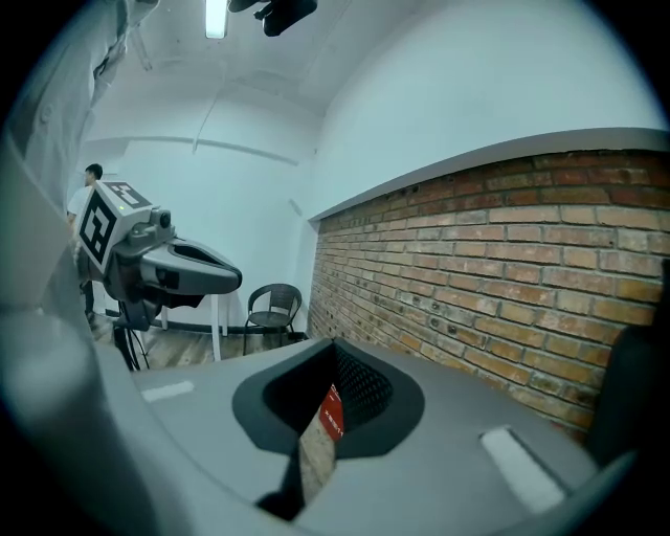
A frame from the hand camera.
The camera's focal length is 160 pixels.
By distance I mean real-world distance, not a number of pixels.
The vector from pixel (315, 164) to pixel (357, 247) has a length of 1.32 m.
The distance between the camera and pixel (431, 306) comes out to 0.57 m.
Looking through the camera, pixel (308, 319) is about 1.77 m away.
